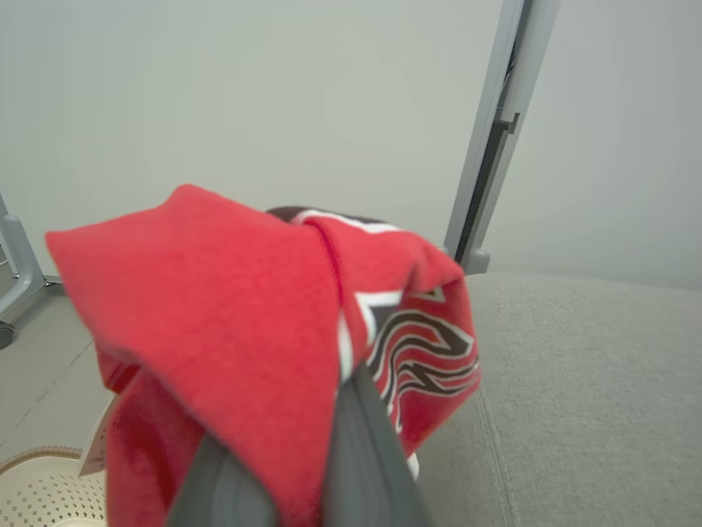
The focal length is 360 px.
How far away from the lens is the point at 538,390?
30.8 cm

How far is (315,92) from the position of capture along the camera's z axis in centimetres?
58.1

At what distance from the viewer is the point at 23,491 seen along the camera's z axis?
376 millimetres

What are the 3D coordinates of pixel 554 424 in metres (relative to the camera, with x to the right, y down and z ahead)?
(0.150, 0.120, 0.280)

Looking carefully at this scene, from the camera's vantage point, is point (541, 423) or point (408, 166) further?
point (408, 166)

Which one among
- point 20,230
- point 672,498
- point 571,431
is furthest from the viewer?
point 20,230

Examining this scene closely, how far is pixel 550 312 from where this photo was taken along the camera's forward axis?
39.5 centimetres

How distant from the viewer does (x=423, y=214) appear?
70.3 centimetres

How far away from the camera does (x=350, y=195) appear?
0.68 meters

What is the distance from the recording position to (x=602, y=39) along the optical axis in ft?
1.79

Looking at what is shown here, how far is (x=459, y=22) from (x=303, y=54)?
0.773ft

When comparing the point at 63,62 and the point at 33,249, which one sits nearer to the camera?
the point at 63,62

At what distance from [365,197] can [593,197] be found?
0.41 m

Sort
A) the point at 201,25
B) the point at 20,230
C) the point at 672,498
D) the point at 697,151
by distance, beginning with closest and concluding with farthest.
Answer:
1. the point at 672,498
2. the point at 201,25
3. the point at 697,151
4. the point at 20,230

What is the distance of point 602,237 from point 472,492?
0.64 meters

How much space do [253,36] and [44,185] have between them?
0.54 metres

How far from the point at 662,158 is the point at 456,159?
1.108 ft

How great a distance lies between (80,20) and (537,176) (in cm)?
81.5

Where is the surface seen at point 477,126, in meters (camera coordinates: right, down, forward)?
(0.208, -0.228, 0.617)

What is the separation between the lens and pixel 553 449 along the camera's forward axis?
264 mm

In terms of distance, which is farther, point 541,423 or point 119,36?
point 119,36

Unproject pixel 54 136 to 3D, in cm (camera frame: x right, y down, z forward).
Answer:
(-56.8, -24.6, 60.3)

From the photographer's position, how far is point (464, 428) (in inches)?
12.04
